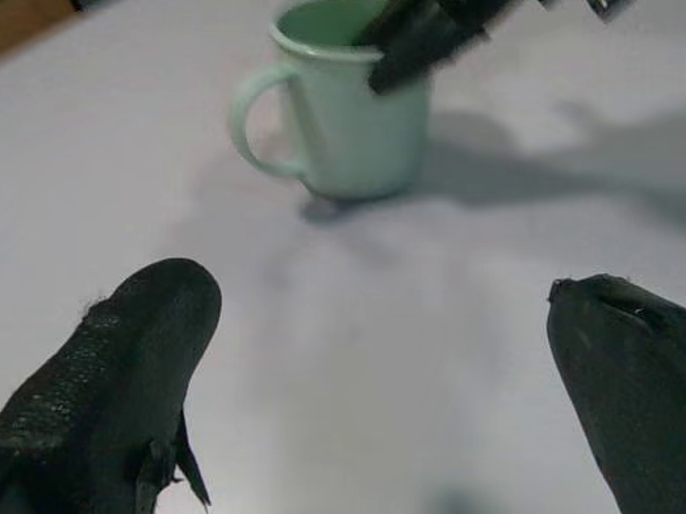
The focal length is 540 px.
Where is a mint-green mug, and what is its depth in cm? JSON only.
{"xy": [358, 141], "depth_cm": 25.0}
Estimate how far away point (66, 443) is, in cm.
5.8
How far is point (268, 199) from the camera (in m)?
0.310
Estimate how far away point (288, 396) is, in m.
0.223
